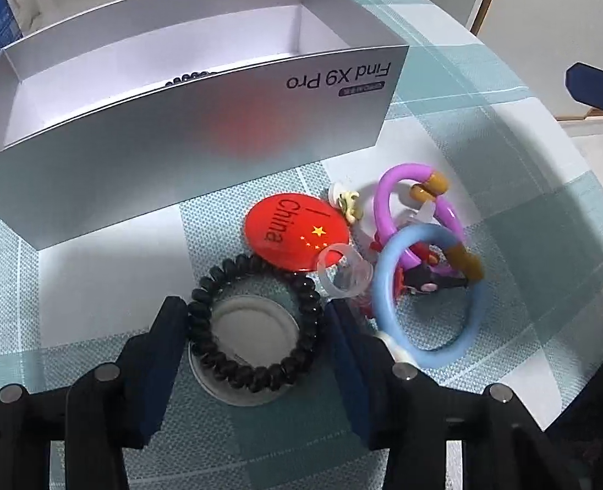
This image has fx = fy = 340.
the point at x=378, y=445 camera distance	67 mm
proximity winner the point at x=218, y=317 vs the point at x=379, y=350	the point at x=379, y=350
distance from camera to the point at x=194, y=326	113 mm
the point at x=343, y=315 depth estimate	107 mm
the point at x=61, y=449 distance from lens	89 mm
